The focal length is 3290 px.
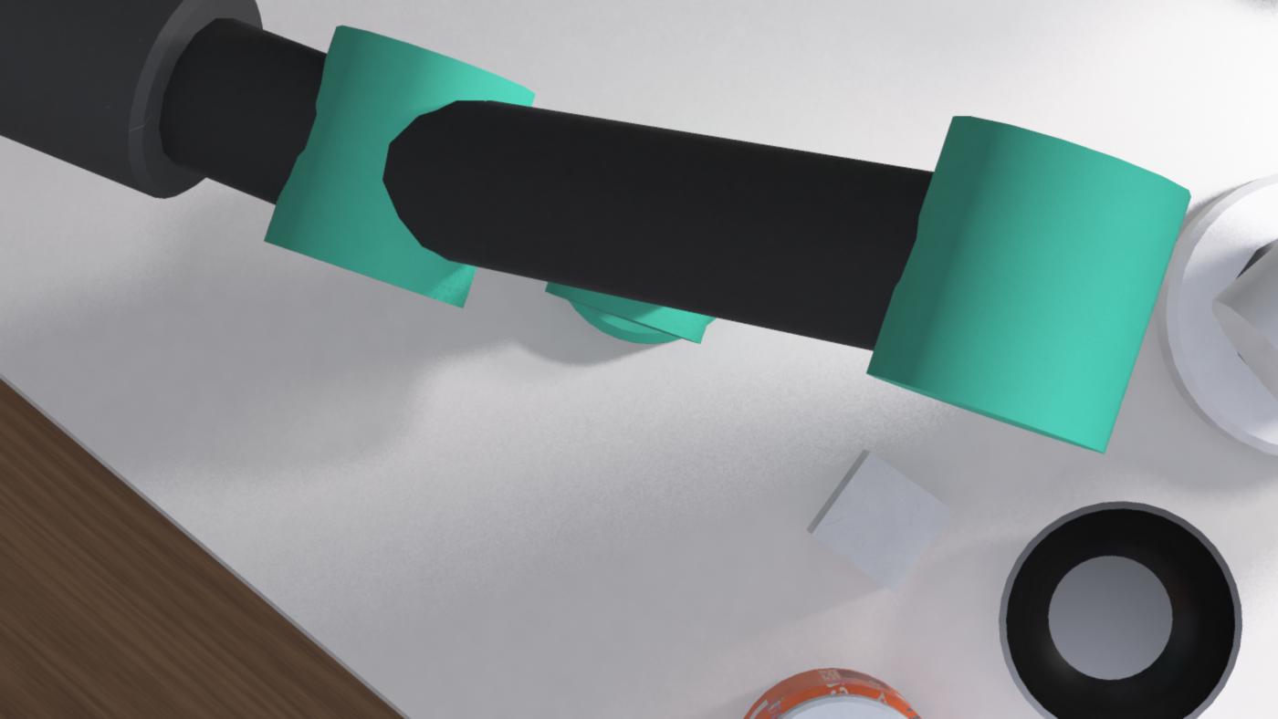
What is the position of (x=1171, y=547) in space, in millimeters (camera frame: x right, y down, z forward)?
(222, 78, 1369)

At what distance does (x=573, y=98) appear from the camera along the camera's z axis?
4.544 ft

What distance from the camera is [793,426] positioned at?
4.542 feet

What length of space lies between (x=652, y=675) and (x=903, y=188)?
1.909ft

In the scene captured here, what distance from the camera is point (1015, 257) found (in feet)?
2.599

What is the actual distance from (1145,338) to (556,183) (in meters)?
0.535

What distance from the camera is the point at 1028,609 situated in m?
1.372

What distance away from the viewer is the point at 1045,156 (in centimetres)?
79.3

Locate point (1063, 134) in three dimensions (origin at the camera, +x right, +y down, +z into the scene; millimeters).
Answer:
(179, -95, 1385)

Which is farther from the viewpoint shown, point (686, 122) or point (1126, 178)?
point (686, 122)

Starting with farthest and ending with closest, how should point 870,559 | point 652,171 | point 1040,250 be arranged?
point 870,559, point 652,171, point 1040,250

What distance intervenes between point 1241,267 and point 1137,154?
0.071 metres

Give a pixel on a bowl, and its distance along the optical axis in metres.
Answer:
[1120, 616], 1.380 metres

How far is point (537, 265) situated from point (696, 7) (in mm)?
481

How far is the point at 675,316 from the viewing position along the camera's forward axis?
123.6 centimetres

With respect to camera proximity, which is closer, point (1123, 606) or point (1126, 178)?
point (1126, 178)

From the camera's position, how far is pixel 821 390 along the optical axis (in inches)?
54.51

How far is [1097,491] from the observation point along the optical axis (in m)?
1.384
